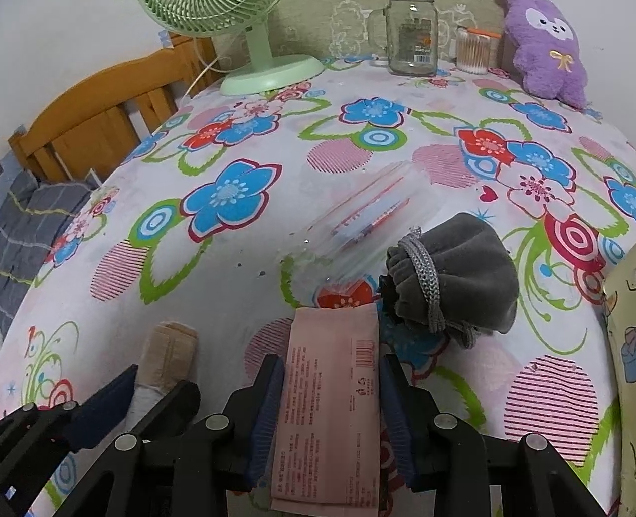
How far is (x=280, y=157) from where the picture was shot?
0.839 feet

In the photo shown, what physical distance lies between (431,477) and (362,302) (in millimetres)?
99

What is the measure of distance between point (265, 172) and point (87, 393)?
0.685 ft

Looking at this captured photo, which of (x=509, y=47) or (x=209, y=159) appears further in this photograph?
(x=509, y=47)

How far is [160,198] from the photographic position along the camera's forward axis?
0.823ft

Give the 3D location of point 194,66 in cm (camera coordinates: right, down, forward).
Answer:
(-24.8, -39.0, 50.0)

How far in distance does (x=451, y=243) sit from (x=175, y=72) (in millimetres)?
656

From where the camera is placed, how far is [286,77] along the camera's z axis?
15.72 inches

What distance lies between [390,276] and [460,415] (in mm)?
69

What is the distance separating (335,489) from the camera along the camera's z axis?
85 millimetres

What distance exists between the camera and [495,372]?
0.380ft

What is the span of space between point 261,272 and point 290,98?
287 millimetres

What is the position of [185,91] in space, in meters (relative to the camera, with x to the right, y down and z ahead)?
(-0.294, -0.378, 0.571)

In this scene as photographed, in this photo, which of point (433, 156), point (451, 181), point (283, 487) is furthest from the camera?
point (433, 156)

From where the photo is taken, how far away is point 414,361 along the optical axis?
0.417 feet

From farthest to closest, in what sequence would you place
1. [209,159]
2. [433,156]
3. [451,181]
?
1. [209,159]
2. [433,156]
3. [451,181]

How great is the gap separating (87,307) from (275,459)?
0.598 ft

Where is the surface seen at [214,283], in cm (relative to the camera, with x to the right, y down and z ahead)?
(-6.1, 1.4, 17.5)

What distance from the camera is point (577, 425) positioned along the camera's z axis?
0.288 ft

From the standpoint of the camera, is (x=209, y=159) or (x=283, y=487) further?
(x=209, y=159)

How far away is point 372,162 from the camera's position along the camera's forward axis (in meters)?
0.23

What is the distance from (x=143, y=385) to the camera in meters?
0.12

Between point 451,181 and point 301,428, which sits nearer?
point 301,428
